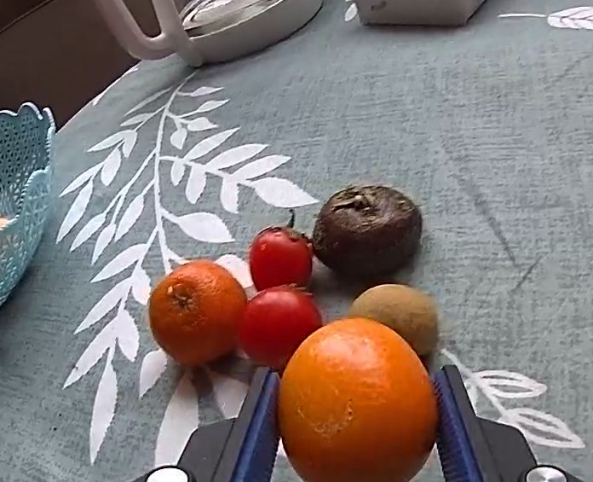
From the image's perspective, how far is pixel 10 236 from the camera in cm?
24.9

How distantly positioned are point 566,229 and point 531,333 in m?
0.048

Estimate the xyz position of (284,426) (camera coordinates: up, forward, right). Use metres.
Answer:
(-0.040, 0.108, -0.003)

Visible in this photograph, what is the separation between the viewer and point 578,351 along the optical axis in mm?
144

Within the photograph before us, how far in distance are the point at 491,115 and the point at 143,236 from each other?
0.193 metres

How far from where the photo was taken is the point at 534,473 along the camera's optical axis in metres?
0.072

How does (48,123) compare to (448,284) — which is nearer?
(448,284)

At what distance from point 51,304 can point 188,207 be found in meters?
0.097

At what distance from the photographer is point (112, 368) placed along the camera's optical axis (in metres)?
0.219

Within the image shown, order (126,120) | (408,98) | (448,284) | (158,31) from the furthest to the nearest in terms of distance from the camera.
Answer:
(158,31)
(126,120)
(408,98)
(448,284)

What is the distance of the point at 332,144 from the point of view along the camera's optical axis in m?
0.272

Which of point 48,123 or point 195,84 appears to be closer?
point 48,123

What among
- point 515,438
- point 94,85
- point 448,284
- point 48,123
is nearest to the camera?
point 515,438

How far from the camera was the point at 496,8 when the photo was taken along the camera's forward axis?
33.5 cm

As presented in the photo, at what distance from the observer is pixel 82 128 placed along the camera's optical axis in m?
0.431

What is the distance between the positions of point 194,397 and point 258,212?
10.0cm

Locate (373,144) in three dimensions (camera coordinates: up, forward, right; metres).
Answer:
(0.049, 0.260, 0.038)

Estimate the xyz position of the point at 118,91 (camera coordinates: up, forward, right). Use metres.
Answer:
(0.141, 0.468, -0.173)

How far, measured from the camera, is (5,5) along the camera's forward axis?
754 mm

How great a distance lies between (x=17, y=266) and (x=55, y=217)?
0.236 ft

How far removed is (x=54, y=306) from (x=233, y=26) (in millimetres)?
276

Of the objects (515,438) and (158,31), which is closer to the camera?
(515,438)

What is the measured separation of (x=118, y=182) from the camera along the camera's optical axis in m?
0.336
